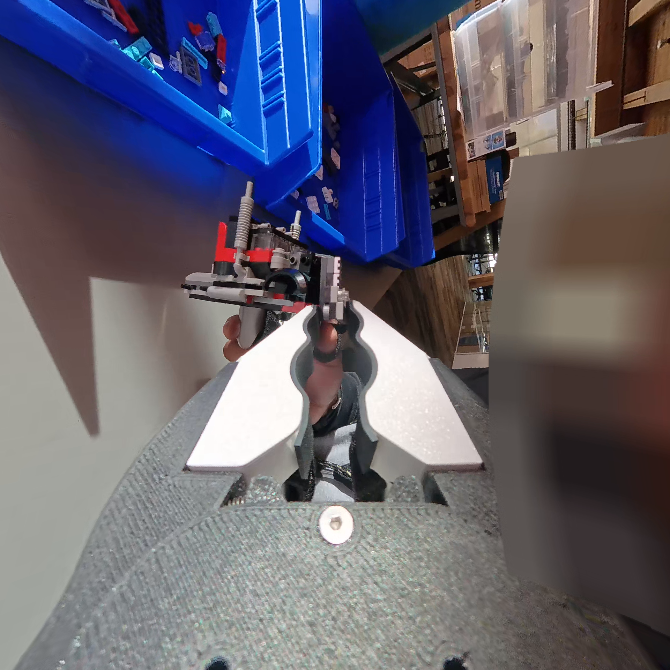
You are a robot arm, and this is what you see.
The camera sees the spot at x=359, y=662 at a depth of 4cm.
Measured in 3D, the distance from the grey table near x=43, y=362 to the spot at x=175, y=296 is 10cm.
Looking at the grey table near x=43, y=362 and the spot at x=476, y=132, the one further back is the spot at x=476, y=132.
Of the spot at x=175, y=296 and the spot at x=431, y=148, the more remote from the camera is the spot at x=431, y=148.
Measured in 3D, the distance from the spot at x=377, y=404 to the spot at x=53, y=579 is 24cm.
